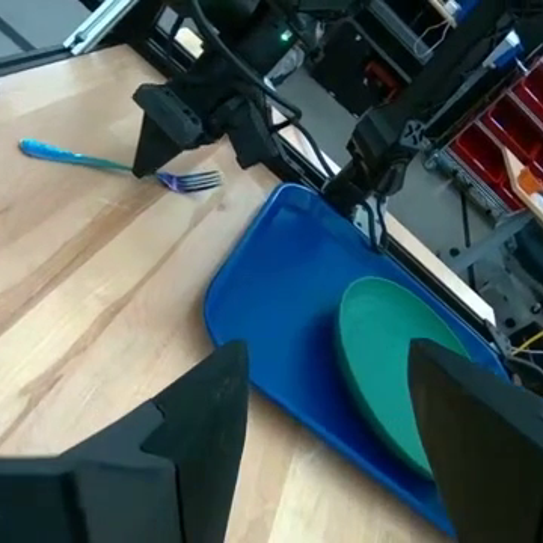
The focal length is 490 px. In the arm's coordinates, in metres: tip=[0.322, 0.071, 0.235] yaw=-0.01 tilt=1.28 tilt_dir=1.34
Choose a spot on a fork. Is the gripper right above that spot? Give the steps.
Fork: at (184, 183)
Spot straight below the gripper: below the image
Gap right in the image: about 0.014 m
Gap up in the image: about 0.385 m
Image right, in the arm's axes = (cos(yaw), sin(yaw)) = (cos(-0.01), sin(-0.01)) = (1.000, -0.010)
Image up, in the arm's axes = (-sin(yaw), cos(yaw)) = (0.010, 1.000)
Move = gap right * image right + gap up * image up = 0.014 * (1.000, -0.010) + 0.385 * (0.010, 1.000) = (0.018, 0.385) m
New position = tip + move = (0.322, 0.071) + (0.018, 0.385) = (0.340, 0.456) m
Distance to move = sqrt(0.018^2 + 0.385^2) = 0.385 m
Lined up (within 0.02 m)? 0.385 >= 0.02, so no
